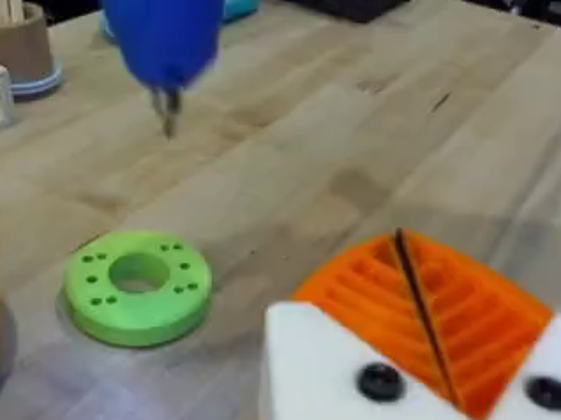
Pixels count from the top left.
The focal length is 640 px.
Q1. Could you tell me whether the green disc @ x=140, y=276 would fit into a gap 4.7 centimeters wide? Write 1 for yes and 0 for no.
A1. 0

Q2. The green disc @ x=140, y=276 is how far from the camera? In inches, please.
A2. around 16.1 inches

